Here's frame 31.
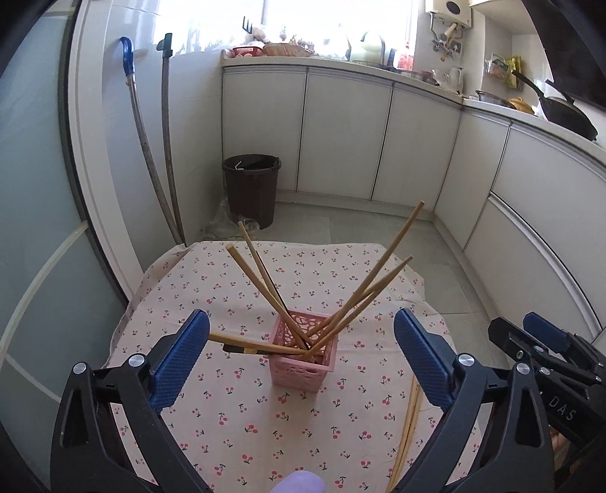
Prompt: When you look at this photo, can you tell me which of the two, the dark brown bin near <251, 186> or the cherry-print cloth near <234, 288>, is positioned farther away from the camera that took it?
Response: The dark brown bin.

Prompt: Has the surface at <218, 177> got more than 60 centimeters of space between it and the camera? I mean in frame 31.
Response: Yes.

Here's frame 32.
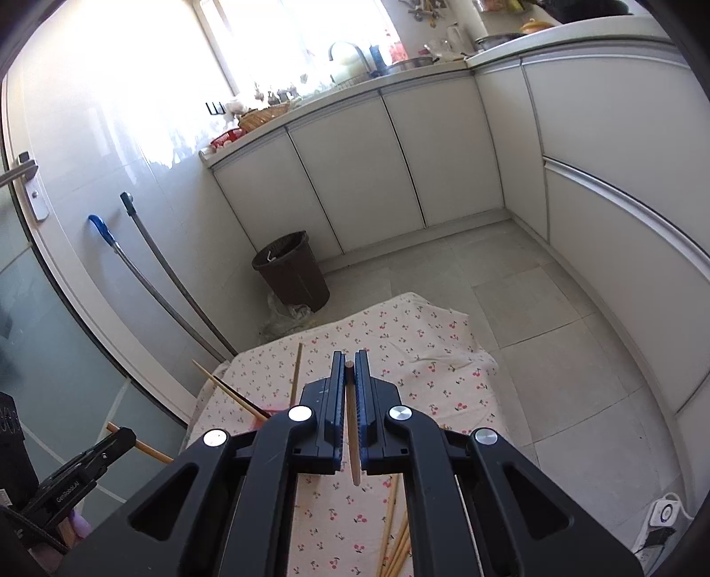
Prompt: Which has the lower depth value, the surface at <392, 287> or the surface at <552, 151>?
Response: The surface at <552, 151>.

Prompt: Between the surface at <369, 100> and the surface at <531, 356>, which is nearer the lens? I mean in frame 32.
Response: The surface at <531, 356>.

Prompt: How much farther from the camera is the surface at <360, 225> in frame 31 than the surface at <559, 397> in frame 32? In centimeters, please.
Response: 69.0 centimeters.

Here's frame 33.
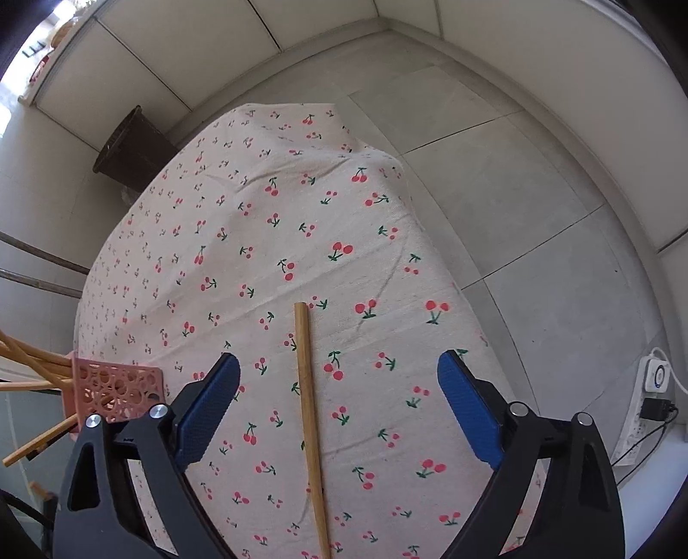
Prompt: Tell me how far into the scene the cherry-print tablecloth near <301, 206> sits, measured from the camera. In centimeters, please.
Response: ~20.2 centimeters.

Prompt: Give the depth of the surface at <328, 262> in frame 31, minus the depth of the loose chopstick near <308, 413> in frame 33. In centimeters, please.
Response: 35.3 centimeters.

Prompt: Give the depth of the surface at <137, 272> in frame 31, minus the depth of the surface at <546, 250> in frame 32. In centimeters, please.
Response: -47.7 centimeters.

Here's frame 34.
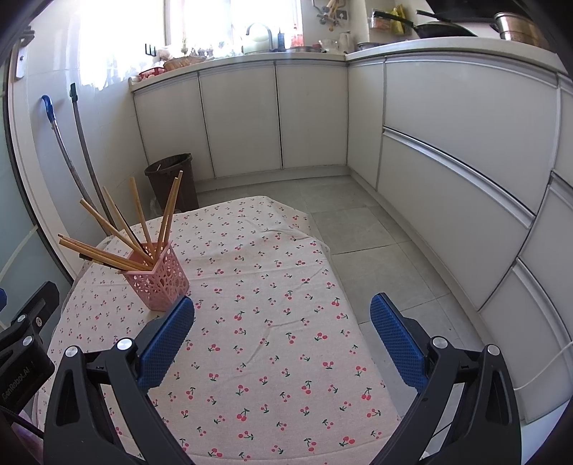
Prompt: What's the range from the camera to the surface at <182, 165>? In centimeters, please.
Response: ~92.7 centimeters.

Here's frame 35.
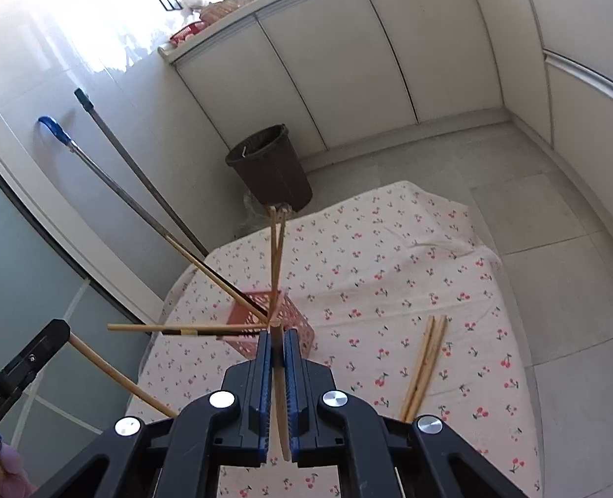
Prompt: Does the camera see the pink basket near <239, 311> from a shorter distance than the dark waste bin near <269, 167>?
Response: Yes.

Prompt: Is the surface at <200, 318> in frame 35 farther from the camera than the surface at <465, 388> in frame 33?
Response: Yes.

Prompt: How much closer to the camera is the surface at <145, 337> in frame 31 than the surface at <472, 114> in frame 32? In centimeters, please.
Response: 54.2 centimeters.

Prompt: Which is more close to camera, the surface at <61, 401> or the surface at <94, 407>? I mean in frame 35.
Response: The surface at <61, 401>.

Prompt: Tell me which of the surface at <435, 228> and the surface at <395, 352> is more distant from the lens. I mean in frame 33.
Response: The surface at <435, 228>.

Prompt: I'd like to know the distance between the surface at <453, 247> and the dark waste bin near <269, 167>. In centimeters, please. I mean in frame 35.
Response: ~75.0 centimeters.

